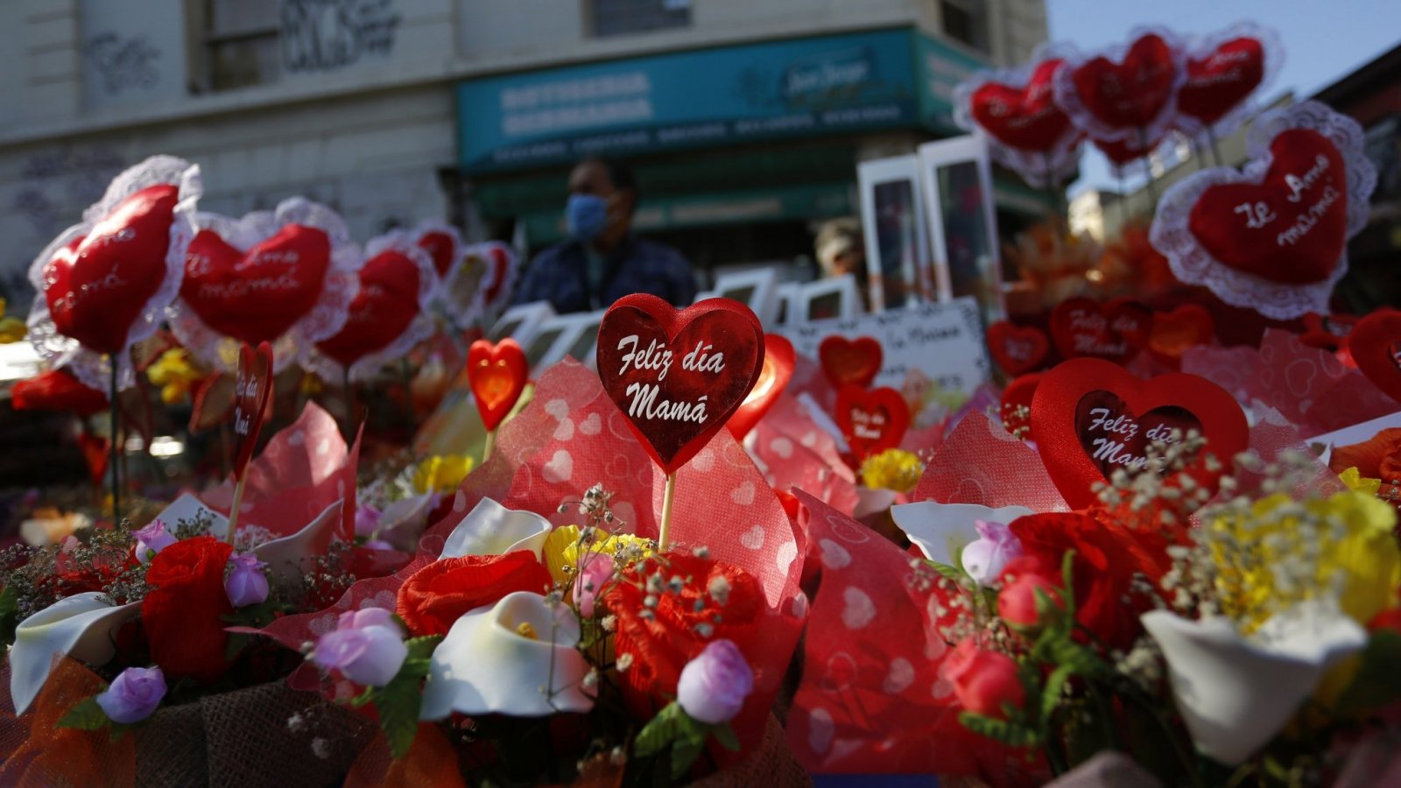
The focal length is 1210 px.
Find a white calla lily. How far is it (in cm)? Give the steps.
Location: (1249, 671)
Edge pixels: (1173, 694), (1363, 633)
Size in pixels = sqrt((1363 - 1173)**2 + (694 - 633)**2) = 200 px
Real size ~ 7.4 cm
Depth = focal length * real size / size in pixels = 1210 * 7.4 / 200 = 44.8 cm
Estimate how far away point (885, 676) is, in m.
0.549
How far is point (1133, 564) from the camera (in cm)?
51.8
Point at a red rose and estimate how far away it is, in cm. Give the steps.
Location: (466, 587)
Edge pixels: (397, 610), (539, 564)
Size in pixels = sqrt((539 - 397)**2 + (610 - 564)**2) = 149 px
Real size ~ 7.1 cm
Depth = focal length * real size / size in pixels = 1210 * 7.1 / 149 = 57.7 cm
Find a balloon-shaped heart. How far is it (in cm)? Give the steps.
Location: (116, 270)
Edge pixels: (59, 366), (177, 158)
Size in pixels = sqrt((177 - 59)**2 + (366 - 158)**2) = 239 px
Real size ~ 17.3 cm
Depth = focal length * real size / size in pixels = 1210 * 17.3 / 239 = 87.6 cm
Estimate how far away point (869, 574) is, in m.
0.562
